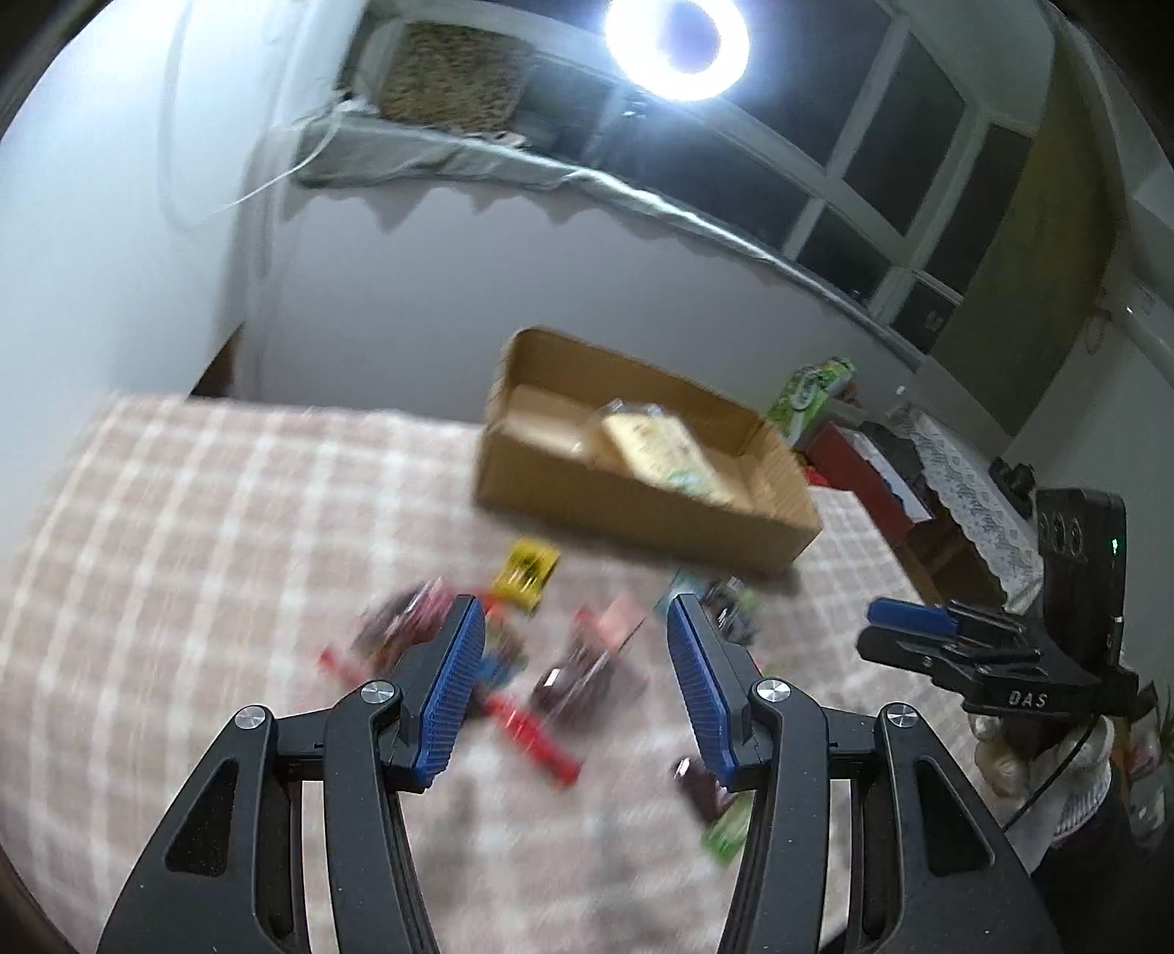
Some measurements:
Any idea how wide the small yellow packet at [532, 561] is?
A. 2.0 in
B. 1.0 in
B. 1.0 in
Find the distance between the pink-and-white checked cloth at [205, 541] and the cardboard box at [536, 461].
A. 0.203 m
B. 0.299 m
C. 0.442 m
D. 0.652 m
A. 0.203 m
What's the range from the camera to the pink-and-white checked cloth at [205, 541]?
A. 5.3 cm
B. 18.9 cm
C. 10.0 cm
B. 18.9 cm
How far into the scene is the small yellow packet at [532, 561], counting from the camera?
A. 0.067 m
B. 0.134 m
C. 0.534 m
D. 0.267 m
D. 0.267 m
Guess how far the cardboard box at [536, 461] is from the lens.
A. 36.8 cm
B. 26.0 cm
B. 26.0 cm
